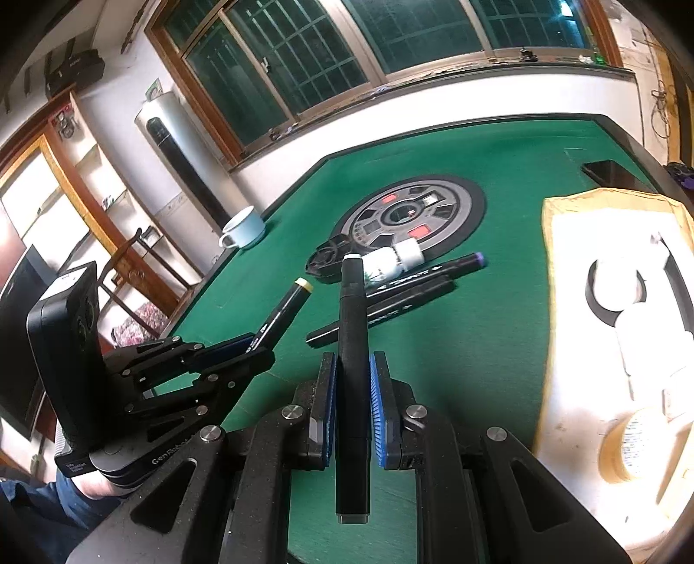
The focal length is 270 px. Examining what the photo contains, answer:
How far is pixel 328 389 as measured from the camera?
0.093m

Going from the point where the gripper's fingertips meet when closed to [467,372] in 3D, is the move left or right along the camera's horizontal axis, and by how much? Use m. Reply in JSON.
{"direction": "right", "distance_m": 0.085}

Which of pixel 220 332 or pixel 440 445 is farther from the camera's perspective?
pixel 220 332

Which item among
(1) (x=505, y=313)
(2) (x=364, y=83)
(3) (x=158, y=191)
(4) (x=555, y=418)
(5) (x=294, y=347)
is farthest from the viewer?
(3) (x=158, y=191)

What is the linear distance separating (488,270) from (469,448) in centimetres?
19.7

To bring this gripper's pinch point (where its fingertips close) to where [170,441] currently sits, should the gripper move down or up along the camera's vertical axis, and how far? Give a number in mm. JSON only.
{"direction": "down", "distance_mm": 38}

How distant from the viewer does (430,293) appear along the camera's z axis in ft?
0.751

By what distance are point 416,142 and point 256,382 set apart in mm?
604

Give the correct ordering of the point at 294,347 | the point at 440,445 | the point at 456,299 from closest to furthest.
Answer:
the point at 440,445 < the point at 456,299 < the point at 294,347

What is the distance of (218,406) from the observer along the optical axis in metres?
0.129

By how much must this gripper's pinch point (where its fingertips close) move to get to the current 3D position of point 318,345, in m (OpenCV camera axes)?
(-0.031, 0.014, 0.127)

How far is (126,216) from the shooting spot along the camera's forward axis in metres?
1.367

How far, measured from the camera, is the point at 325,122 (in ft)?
4.305

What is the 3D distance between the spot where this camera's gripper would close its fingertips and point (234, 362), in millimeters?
82

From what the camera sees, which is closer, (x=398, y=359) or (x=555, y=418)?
(x=555, y=418)

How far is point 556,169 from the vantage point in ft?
0.880

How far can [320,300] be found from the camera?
0.308m

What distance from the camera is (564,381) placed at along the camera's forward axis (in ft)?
0.414

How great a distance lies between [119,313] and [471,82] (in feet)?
7.853

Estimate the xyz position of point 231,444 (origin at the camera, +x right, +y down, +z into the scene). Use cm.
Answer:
(-3.7, 4.7, 6.8)

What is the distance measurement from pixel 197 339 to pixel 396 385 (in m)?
0.403

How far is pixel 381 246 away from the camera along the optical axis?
32.4 cm

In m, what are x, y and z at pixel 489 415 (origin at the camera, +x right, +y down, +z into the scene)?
(0.093, 0.080, 0.145)

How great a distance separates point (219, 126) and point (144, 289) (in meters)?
1.334

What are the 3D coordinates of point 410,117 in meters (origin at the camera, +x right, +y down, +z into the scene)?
(0.316, -0.888, 1.108)

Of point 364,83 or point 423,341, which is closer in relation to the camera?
point 423,341

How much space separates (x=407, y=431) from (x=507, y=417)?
0.110m
